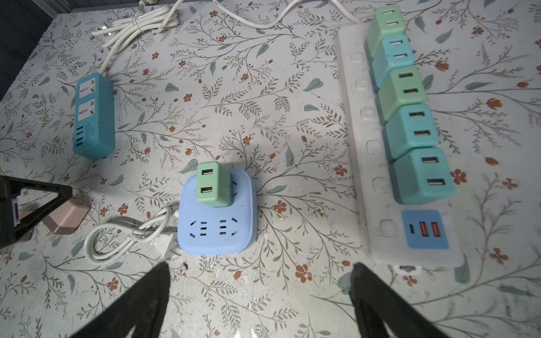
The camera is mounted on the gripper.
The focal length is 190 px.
<question>To separate the light-blue square socket block at 216,234 from the gripper, is it good advice to move the light-blue square socket block at 216,234 toward the camera image's right?</question>
<answer>no</answer>
<question>Would at least one of these be false in the camera view: 'the pale-green cube plug at 209,182 is right of the gripper', 'the gripper is left of the pale-green cube plug at 209,182'?</question>
<answer>yes</answer>
